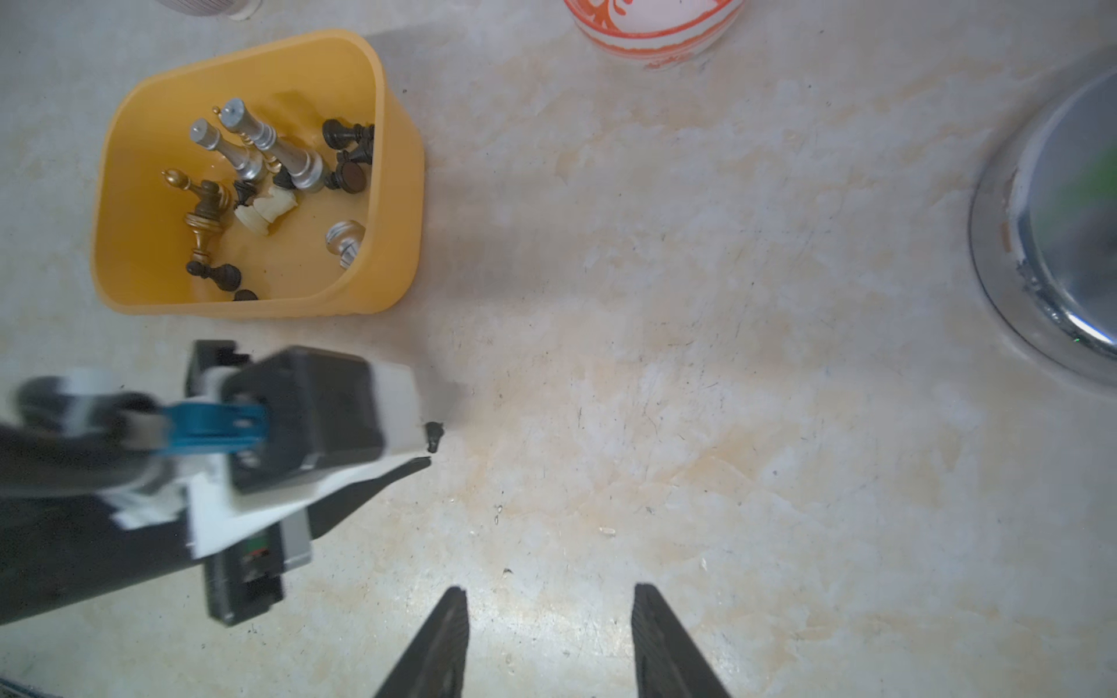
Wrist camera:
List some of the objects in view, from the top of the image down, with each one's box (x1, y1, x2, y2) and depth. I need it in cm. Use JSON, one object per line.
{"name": "yellow plastic container", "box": [91, 30, 425, 318], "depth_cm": 27.9}
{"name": "silver chess piece", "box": [219, 98, 325, 193], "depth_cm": 29.8}
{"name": "silver chess piece", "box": [190, 118, 266, 183], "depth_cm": 31.8}
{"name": "black chess piece", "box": [322, 119, 374, 151], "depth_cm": 29.7}
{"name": "black chess piece", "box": [324, 151, 367, 194], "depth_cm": 28.9}
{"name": "black chess piece", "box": [194, 180, 225, 220], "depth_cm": 32.2}
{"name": "white chess piece", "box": [234, 186, 297, 237], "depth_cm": 30.9}
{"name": "silver chess piece", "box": [325, 220, 365, 269], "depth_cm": 27.3}
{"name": "black chess piece", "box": [186, 260, 241, 292], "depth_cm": 32.1}

